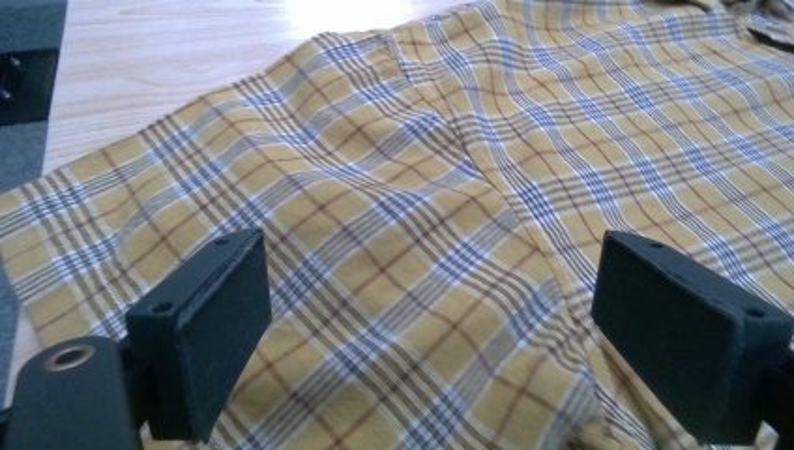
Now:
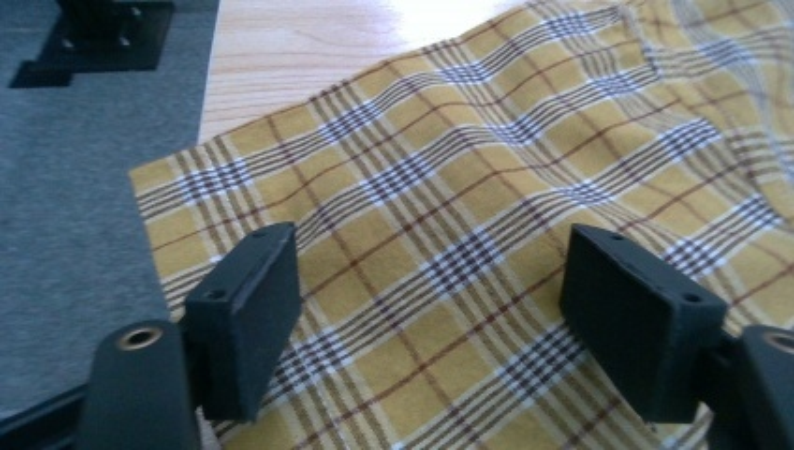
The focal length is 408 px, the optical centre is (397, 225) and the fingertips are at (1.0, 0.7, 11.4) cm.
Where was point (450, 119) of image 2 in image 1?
[241, 129]
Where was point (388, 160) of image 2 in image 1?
[195, 166]
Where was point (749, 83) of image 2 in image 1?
[468, 81]
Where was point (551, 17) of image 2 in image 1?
[329, 47]
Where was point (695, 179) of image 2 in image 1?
[428, 152]
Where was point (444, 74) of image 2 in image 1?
[248, 100]
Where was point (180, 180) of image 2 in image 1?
[25, 206]
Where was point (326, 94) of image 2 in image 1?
[152, 127]
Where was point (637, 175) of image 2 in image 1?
[389, 155]
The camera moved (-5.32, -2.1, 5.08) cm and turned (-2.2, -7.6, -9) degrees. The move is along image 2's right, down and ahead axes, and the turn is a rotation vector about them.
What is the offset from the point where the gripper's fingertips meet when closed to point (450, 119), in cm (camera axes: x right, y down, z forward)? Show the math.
Same point in image 1: (241, 129)
Lens distortion: small
With the camera's turn undone = (241, 129) rotated by (2.2, 7.6, 9) degrees = (316, 98)
Shift in x = 316 - 450 = -134 px
Pixels from centre = 316 - 397 = -81 px
Depth = (focal length * move right - pixels from centre * move ahead) / shift = (408 * (-5.32) - (-81) * 5.08) / (-134) = (-2170.56 - (-411.48)) / (-134) = -1759.08 / (-134) = 13.1 cm
Right of the camera = (x - centre x) * depth / focal length = (450 - 397) * 13.1 / 408 = 1.7 cm
Down from the camera = (y - centre y) * depth / focal length = (119 - 225) * 13.1 / 408 = -3.4 cm
From the fingertips = (right, down, depth) - fingertips = (1.7, -3.4, 13.1) - (1.0, 0.7, 11.4) = (0.7, -4.1, 1.7) cm
Between the fingers? no
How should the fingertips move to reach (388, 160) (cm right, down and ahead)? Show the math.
Same point in image 1: (195, 166)
Lens distortion: small
With the camera's turn undone = (195, 166) rotated by (2.2, 7.6, 9) degrees = (269, 128)
Shift in x = 269 - 388 = -119 px
Pixels from centre = 269 - 397 = -128 px
Depth = (focal length * move right - pixels from centre * move ahead) / shift = (408 * (-5.32) - (-128) * 5.08) / (-119) = (-2170.56 - (-650.24)) / (-119) = -1520.32 / (-119) = 12.8 cm
Right of the camera = (x - centre x) * depth / focal length = (388 - 397) * 12.8 / 408 = -0.3 cm
Down from the camera = (y - centre y) * depth / focal length = (160 - 225) * 12.8 / 408 = -2.0 cm
From the fingertips = (right, down, depth) - fingertips = (-0.3, -2.0, 12.8) - (1.0, 0.7, 11.4) = (-1.3, -2.7, 1.4) cm
Between the fingers? no
